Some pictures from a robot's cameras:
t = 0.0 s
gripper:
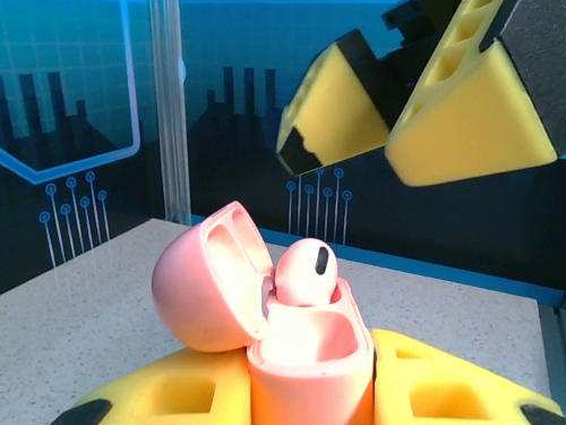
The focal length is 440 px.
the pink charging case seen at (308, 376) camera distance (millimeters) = 64
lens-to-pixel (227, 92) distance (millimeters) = 813
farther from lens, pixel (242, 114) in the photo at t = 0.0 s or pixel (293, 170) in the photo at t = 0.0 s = pixel (242, 114) in the photo at t = 0.0 s
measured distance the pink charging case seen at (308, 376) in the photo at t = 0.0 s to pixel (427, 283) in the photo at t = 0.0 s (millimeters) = 647
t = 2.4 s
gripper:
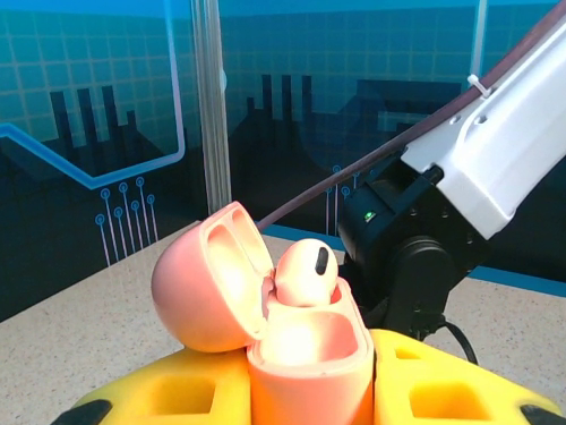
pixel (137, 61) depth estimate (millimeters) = 751
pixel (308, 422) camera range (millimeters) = 66
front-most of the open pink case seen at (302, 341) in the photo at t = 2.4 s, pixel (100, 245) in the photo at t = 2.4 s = open pink case seen at (302, 341) in the photo at t = 2.4 s
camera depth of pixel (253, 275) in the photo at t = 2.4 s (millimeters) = 91
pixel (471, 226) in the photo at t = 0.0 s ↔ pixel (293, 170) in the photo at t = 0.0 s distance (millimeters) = 580
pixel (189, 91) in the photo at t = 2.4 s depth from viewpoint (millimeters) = 863
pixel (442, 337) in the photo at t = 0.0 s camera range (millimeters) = 548
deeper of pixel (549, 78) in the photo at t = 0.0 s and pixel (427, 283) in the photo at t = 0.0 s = pixel (427, 283) in the photo at t = 0.0 s
